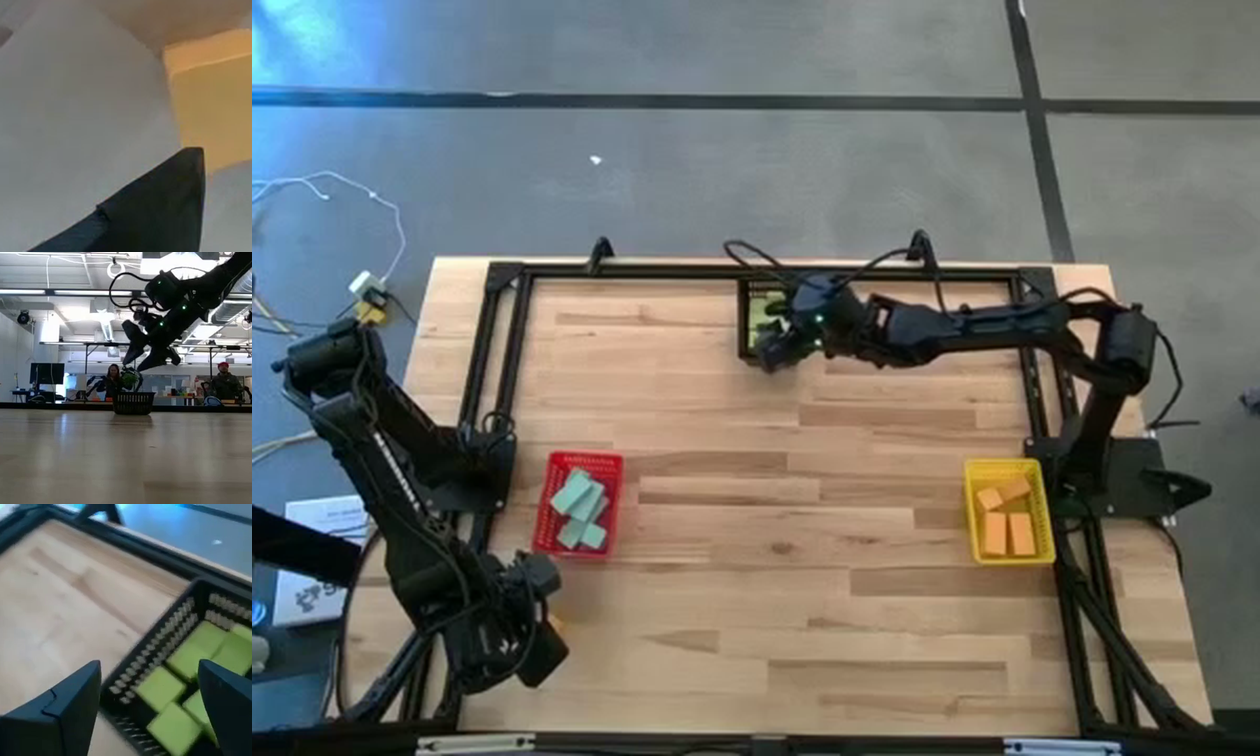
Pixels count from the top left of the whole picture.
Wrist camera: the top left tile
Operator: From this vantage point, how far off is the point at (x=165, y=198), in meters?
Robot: Around 0.080 m.
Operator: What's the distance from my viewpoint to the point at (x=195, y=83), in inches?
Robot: Around 4.7 in.
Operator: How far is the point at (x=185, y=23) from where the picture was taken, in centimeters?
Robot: Around 14.6 cm.
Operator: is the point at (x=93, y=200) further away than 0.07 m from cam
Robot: Yes.
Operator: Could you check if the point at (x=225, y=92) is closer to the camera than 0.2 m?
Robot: Yes.
